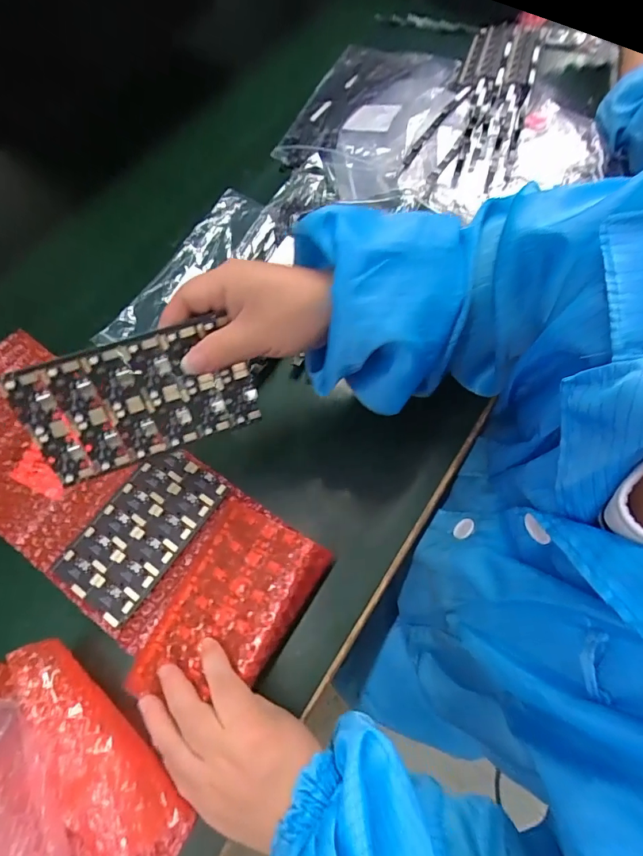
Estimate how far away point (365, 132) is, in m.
0.526
